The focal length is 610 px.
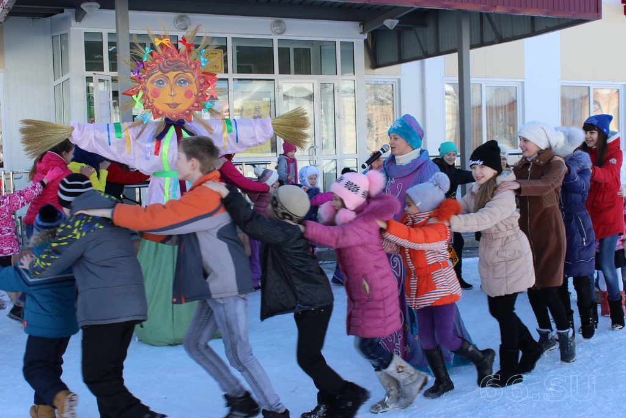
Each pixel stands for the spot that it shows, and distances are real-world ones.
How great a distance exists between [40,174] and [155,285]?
4.27 feet

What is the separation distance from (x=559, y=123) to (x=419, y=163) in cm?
1046

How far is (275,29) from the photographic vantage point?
10.1 m

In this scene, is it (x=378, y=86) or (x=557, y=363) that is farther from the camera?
(x=378, y=86)

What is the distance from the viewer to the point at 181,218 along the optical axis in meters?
2.98

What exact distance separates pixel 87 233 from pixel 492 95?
11244 millimetres

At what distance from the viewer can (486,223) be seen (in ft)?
11.9

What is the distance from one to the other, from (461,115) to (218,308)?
6.98m

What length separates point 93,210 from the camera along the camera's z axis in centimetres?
293

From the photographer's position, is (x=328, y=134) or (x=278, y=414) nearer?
(x=278, y=414)

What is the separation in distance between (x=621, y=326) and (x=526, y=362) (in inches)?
53.1

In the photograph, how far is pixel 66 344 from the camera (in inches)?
131

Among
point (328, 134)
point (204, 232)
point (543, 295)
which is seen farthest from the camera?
point (328, 134)

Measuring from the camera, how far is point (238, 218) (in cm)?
307

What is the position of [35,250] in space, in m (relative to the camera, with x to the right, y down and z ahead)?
(-1.46, 0.22, 3.18)

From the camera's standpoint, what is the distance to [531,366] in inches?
156

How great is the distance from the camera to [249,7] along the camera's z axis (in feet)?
32.1

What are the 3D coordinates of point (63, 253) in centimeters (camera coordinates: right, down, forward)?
(-119, 21, 289)

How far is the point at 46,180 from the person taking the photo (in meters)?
4.75

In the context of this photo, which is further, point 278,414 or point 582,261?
point 582,261

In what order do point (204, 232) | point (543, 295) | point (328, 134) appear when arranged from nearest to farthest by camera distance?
point (204, 232) → point (543, 295) → point (328, 134)

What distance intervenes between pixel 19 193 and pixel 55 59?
5360mm

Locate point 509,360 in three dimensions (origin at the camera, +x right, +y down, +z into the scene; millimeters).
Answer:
(1210, 929, 3725)
